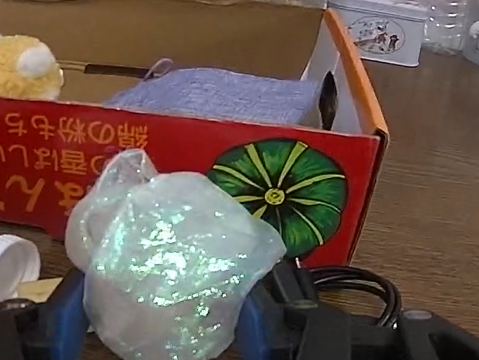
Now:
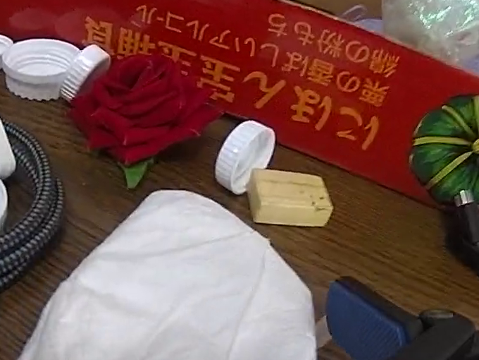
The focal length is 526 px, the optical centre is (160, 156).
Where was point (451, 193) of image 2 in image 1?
hidden
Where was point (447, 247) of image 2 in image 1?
hidden
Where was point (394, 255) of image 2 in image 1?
hidden
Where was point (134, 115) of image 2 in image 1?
out of view
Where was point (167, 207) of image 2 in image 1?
out of view
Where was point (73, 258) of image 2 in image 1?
out of view
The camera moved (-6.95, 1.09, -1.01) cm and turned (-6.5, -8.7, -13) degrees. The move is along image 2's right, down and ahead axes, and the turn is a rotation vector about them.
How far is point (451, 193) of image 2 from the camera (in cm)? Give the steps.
Same point in image 1: hidden, so can't triangulate
Depth: about 21.6 cm
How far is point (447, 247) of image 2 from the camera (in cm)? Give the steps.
Same point in image 1: hidden, so can't triangulate
Depth: about 20.6 cm
